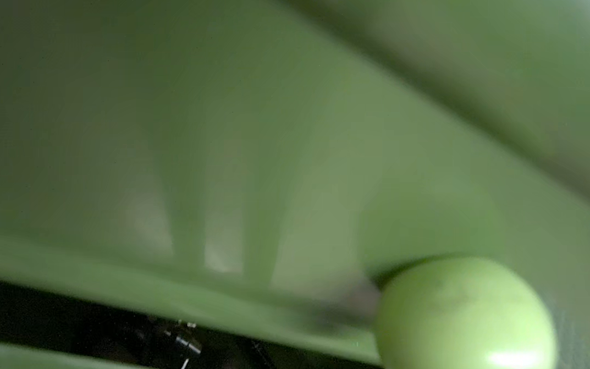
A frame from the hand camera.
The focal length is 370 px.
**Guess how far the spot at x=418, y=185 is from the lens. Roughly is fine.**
2 inches

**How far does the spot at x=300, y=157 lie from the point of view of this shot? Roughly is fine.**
2 inches

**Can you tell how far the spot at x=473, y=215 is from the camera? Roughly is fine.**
2 inches

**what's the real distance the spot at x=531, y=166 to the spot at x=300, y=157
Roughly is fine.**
1 inch

